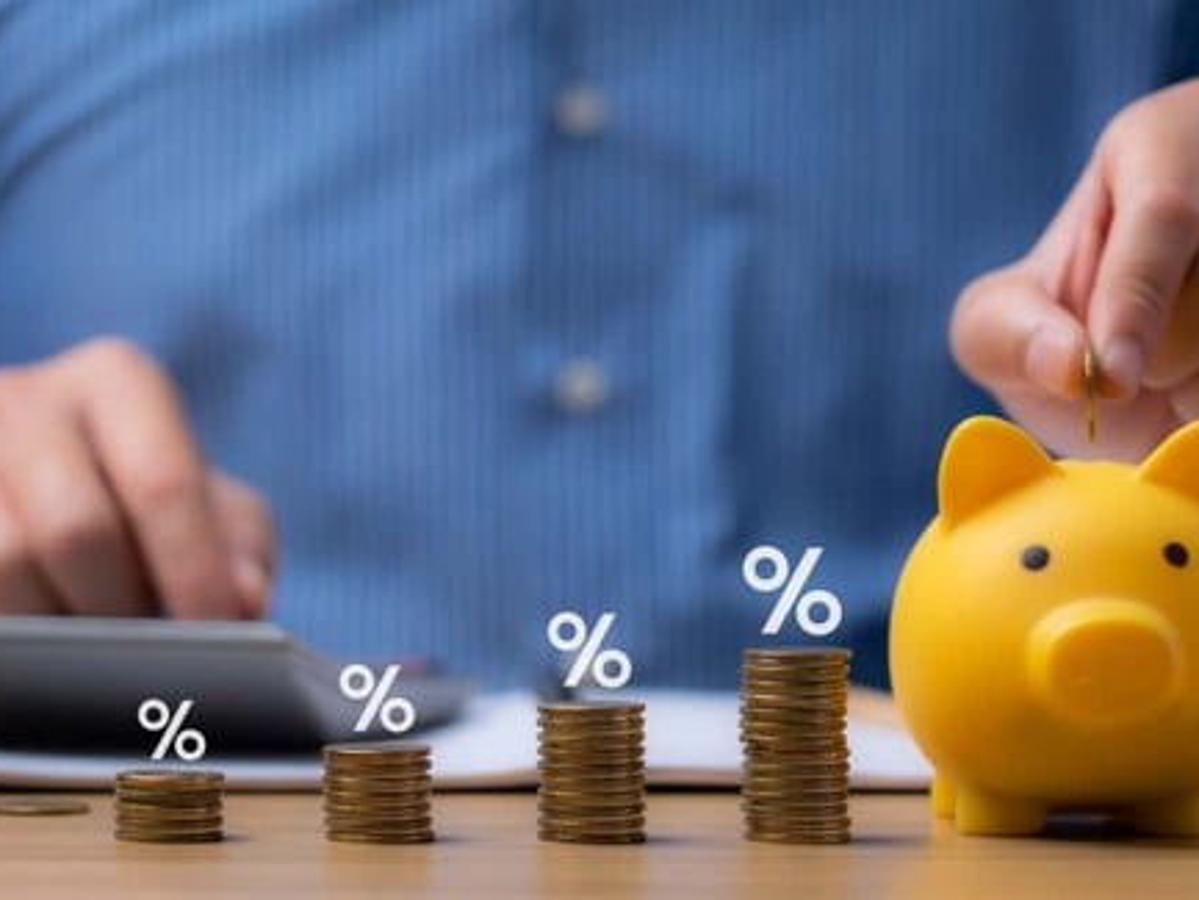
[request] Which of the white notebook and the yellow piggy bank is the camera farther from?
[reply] Probably the white notebook.
